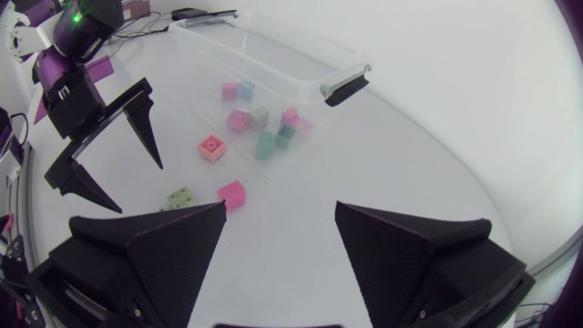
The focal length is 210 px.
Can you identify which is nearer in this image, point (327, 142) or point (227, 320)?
point (227, 320)

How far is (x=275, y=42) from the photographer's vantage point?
1.138 ft

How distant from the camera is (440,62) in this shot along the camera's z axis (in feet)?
1.244

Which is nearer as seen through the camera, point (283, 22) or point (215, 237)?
point (215, 237)

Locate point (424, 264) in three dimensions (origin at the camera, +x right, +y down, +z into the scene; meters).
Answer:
(0.039, 0.031, 0.041)

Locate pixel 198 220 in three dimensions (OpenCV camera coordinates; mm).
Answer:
(-35, 27, 76)

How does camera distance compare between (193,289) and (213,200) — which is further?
(213,200)

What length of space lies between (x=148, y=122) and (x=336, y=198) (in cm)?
27.4

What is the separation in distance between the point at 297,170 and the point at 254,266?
0.532 ft

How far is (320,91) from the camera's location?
0.568ft

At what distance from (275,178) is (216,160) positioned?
0.318 feet

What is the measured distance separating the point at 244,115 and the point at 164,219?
202mm

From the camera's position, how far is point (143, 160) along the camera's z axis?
0.936 feet

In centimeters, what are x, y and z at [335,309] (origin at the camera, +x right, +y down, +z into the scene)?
(6.4, 19.0, 19.5)

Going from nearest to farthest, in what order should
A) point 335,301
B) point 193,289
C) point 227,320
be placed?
point 193,289 < point 227,320 < point 335,301

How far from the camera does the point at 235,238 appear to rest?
0.789 ft

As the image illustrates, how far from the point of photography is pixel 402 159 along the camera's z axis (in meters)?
0.390

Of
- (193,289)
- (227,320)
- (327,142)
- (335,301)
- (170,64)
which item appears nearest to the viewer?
(193,289)

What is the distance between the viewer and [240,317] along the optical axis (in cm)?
17.5

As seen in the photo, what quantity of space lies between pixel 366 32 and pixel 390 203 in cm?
46.4

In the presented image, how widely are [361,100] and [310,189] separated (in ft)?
1.088

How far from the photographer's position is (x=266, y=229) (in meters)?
0.256

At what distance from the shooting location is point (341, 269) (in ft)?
0.760
